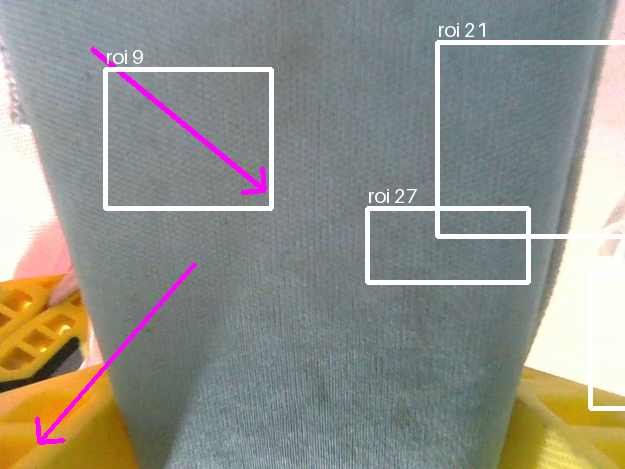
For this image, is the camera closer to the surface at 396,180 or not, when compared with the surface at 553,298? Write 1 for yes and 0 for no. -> 1
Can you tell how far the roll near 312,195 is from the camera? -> 5.4 cm
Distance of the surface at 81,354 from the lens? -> 18.4 cm
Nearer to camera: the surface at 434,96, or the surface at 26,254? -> the surface at 434,96
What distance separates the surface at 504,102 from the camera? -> 4.9 cm
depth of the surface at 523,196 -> 5.2 cm
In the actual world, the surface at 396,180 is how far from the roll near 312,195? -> 1.2 cm
